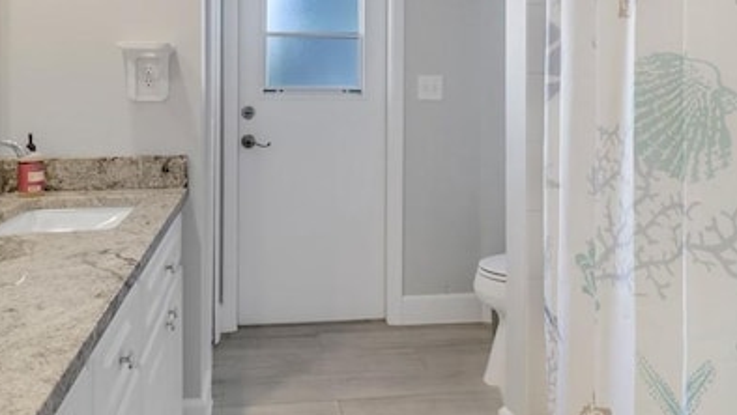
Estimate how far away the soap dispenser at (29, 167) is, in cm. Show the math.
Edges: (29, 132), (29, 194)
Physical span ≈ 19.7 cm
Span in the image = 194 - 132 = 62 px
Focal length ≈ 570 px
Distance = focal length × physical span / span in the image = 570 × 19.7 / 62 = 181.1 cm
